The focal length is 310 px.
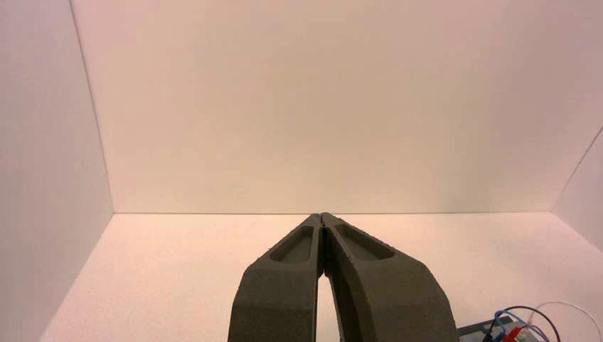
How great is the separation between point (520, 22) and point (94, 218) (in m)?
0.870

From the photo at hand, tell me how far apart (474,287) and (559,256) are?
270mm

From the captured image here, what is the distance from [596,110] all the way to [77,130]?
3.431 ft

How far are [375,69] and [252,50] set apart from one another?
227 mm

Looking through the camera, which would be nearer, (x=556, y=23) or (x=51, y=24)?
(x=51, y=24)

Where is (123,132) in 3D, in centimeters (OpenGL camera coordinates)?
(-33.4, 7.5, -57.8)

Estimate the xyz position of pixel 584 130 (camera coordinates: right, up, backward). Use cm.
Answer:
(65.6, 9.6, -70.4)

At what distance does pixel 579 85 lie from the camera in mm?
643

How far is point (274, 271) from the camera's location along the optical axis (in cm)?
8.4

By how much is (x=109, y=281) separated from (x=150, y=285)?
0.071m

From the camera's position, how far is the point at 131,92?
542mm

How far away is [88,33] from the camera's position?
1.604 feet

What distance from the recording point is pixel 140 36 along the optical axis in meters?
0.501

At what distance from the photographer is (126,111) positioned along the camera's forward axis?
1.831ft

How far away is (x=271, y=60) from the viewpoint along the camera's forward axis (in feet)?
1.786

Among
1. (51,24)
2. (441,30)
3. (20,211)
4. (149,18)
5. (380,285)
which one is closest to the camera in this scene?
(380,285)

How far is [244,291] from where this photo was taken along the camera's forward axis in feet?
0.241

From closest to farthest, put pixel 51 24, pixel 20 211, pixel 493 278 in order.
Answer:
pixel 20 211 < pixel 51 24 < pixel 493 278

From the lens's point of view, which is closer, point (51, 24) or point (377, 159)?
point (51, 24)

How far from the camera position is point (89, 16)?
0.480 metres

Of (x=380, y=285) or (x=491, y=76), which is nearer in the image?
(x=380, y=285)

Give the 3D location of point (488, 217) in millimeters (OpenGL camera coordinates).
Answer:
(484, -116, -787)

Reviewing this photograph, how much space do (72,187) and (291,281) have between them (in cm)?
55.9
